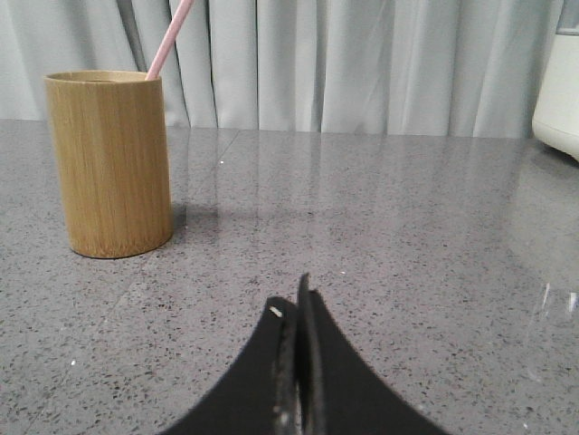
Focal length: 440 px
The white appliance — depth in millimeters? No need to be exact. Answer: 608 mm
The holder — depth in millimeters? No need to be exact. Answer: 313 mm
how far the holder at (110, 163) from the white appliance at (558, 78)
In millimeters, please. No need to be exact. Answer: 590 mm
